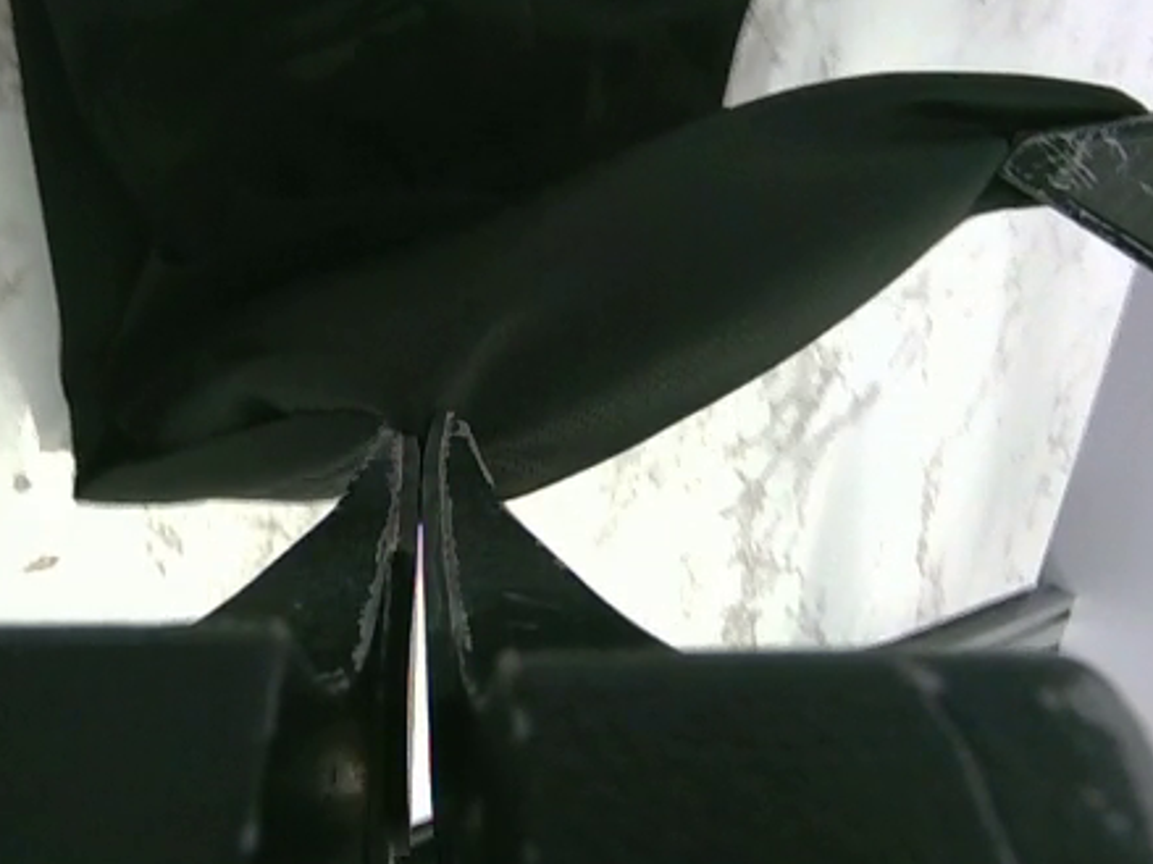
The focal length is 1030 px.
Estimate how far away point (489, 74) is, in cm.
30.5
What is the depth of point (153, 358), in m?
0.27
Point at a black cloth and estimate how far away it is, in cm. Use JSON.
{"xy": [379, 172], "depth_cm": 29.4}
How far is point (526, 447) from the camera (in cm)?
17.3
